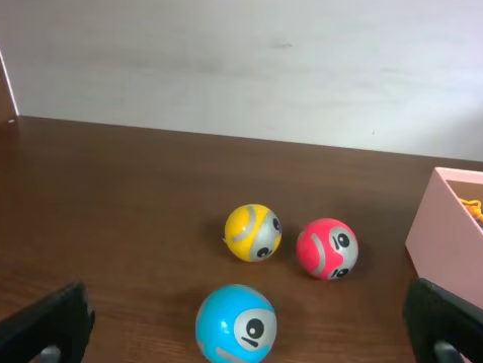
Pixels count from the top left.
Query: In the wrist camera, up or down from the end effector centerline, how far is the blue ball at column 235, row 317?
[A] down by 4 inches [B] up by 4 inches
Result: [A]
Query: how far is the hand from the yellow ball at column 253, row 226 at the finger tips
[A] 17 inches [B] 9 inches
Result: [B]
Query: Along the gripper's pointing direction, how far is the fingertip plane from the blue ball at column 235, row 317? A rough figure will do.
Result: 3 inches
